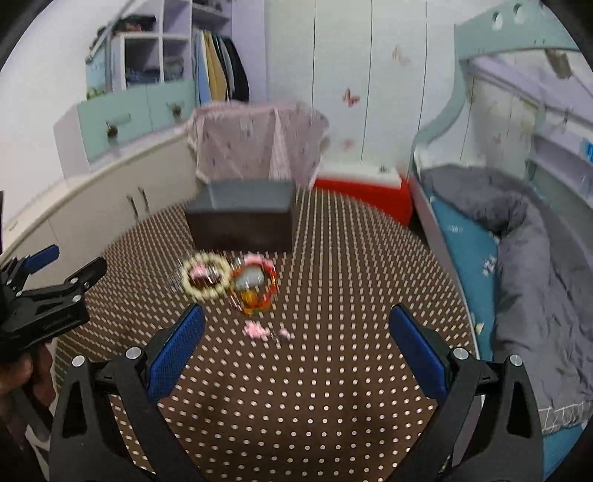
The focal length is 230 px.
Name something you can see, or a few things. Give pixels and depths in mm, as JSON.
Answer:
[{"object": "dotted cloth", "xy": [334, 371], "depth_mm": 174}, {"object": "dark box", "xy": [241, 219], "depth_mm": 276}]

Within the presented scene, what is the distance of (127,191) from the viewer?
695 mm

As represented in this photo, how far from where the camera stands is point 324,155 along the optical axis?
1654 millimetres

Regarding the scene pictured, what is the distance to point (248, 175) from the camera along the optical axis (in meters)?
1.07

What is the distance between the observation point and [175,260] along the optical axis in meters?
0.29

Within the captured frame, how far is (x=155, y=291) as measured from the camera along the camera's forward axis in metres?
0.25

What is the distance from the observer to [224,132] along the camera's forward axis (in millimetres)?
992

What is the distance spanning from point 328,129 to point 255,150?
27.81 inches

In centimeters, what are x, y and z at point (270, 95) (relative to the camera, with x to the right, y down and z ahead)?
(-18.8, -109.5, 145.4)

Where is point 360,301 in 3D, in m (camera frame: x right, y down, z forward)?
(0.071, 0.065, 0.237)

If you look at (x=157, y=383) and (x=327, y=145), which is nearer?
(x=157, y=383)

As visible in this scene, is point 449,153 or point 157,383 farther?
point 449,153

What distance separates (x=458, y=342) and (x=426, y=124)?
164.4cm

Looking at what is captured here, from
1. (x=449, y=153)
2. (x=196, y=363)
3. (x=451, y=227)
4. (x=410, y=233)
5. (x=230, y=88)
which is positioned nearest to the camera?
(x=196, y=363)

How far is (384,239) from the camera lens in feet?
1.07

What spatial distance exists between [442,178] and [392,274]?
1.19 meters

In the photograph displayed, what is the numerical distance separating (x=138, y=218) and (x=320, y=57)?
1502mm

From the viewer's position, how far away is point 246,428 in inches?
5.19
